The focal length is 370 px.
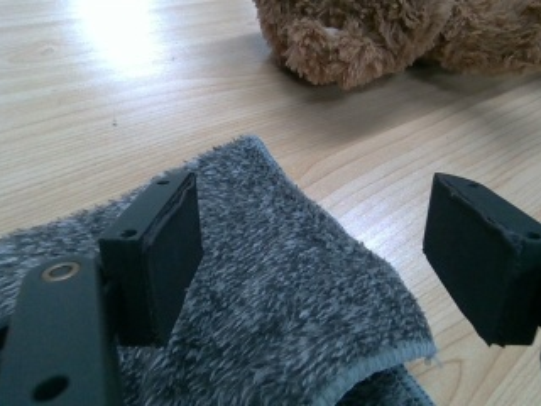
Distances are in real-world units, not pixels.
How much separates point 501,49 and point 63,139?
0.979 ft

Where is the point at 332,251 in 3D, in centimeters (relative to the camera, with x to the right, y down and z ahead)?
(2.8, 2.2, 16.3)

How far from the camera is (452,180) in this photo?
0.10 m

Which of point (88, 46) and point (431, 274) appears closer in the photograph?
point (431, 274)

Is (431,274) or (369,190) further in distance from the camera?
(369,190)

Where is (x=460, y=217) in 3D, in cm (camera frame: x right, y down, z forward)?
(4.7, 0.4, 8.7)

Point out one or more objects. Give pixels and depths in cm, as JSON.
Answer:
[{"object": "cloth", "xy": [288, 296], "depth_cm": 14.6}]

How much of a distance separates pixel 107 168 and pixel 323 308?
13.9 cm

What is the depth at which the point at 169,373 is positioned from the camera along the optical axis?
0.445 feet

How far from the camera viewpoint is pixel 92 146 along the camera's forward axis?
0.694 feet

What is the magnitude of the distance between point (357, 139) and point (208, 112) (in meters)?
0.10

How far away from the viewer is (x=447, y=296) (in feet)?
0.58

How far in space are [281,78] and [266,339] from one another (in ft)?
0.66

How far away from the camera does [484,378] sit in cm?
15.4

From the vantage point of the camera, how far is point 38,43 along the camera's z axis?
0.872 ft

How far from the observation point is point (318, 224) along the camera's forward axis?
0.579 feet

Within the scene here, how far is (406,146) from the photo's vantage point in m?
0.24

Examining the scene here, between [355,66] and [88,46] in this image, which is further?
[88,46]
